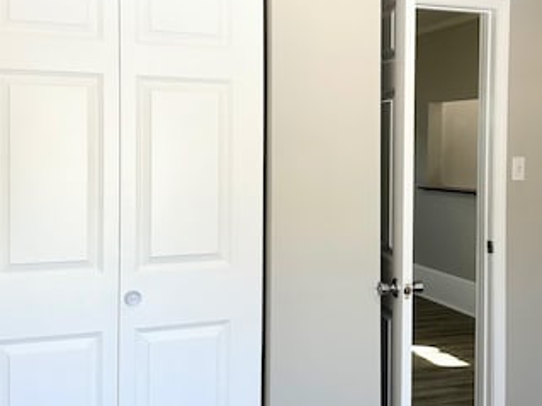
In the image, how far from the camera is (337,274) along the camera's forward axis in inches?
95.4

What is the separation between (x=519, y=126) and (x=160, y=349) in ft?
6.64

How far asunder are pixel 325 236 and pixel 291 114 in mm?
434

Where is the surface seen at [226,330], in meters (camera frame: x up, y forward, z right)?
(-0.42, 2.39, -0.14)

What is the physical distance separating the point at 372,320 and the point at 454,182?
448cm

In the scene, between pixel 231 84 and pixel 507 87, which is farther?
pixel 507 87

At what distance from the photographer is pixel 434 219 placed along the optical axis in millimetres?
6767

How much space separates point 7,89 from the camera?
2.15m

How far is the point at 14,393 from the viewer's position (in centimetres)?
222

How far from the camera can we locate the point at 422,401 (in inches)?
159

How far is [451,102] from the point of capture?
21.3 ft

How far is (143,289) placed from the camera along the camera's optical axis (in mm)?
2307

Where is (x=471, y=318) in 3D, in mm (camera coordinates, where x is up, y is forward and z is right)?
(-1000, 5947, 1736)

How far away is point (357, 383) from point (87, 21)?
149 cm

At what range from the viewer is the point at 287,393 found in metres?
2.40

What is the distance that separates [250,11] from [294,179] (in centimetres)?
58

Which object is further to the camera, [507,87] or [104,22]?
[507,87]

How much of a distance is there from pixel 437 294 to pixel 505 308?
132 inches

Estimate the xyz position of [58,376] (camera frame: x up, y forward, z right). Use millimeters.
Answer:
(-525, 2251, -639)

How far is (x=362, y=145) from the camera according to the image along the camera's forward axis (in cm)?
241

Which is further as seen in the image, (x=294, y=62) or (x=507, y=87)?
(x=507, y=87)
